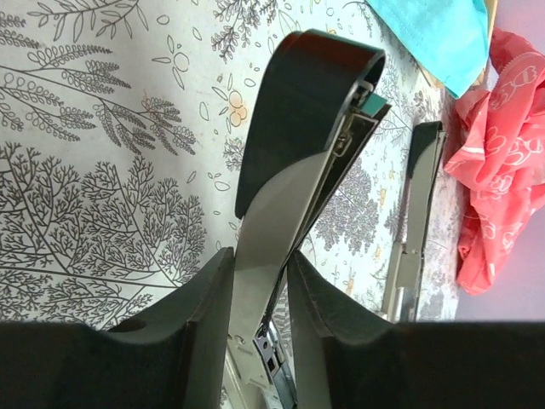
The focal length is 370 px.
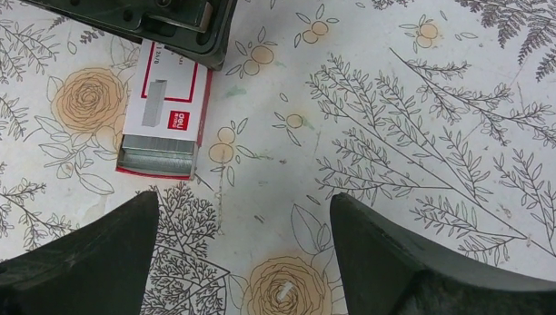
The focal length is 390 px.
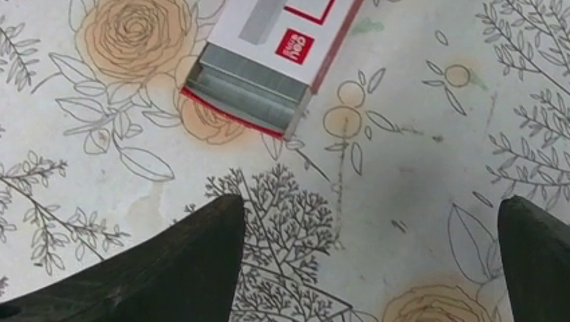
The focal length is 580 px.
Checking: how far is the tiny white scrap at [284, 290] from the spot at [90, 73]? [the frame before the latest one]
156 millimetres
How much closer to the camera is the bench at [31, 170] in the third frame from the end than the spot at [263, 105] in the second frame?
90 millimetres
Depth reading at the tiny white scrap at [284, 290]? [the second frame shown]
185 millimetres
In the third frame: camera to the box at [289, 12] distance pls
193 millimetres
